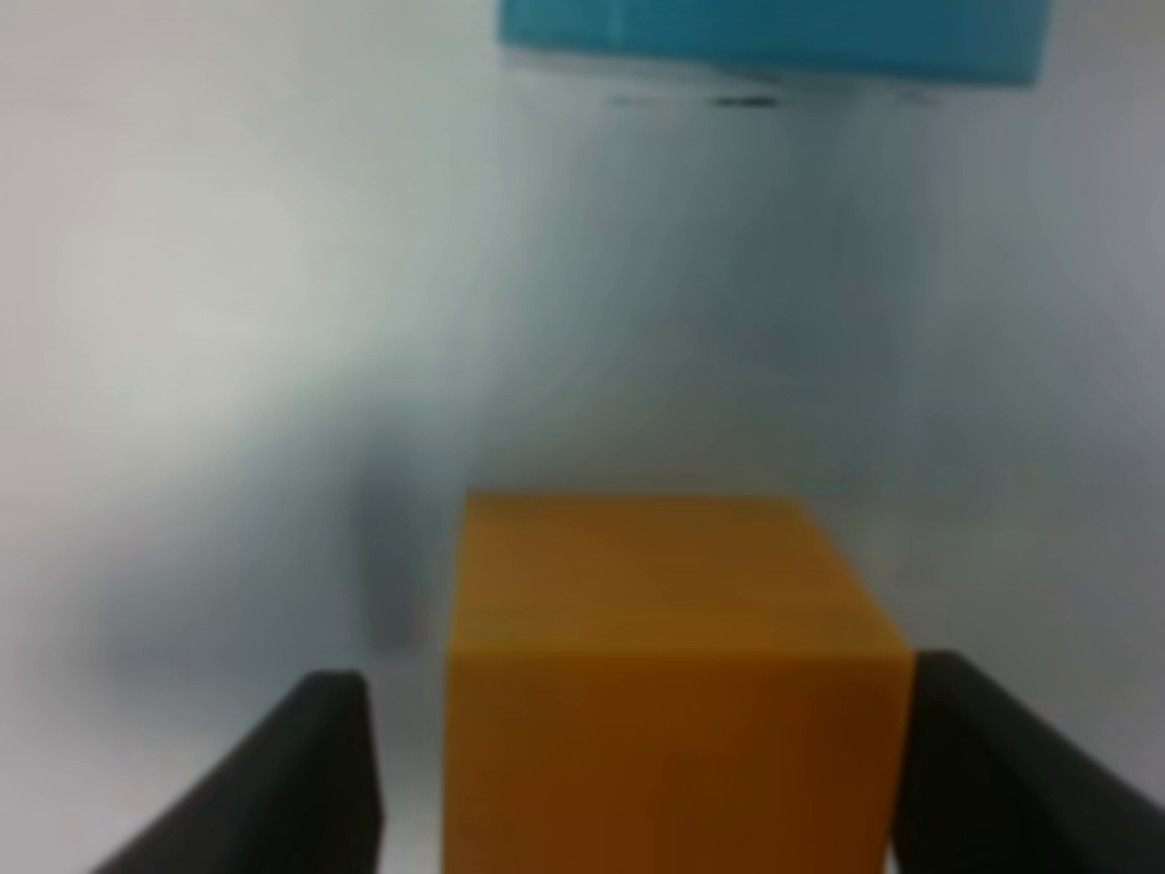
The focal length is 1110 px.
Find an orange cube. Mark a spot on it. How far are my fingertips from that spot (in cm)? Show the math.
Where the fingertips would meet: pixel (609, 715), depth ≈ 12.0 cm
Orange cube: pixel (670, 674), depth ≈ 9.1 cm
Ahead = object depth - fingertip depth = 9.1 - 12.0 = -2.9 cm
Right of the fingertips ≈ 0.4 cm
Down from the fingertips ≈ -1.1 cm
Distance = √(ahead² + right² + down²) = √((-2.9)² + 0.4² + (-1.1)²) = 3.1 cm
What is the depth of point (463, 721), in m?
0.090
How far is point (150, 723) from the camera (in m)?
0.129
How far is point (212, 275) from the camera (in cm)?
11.8
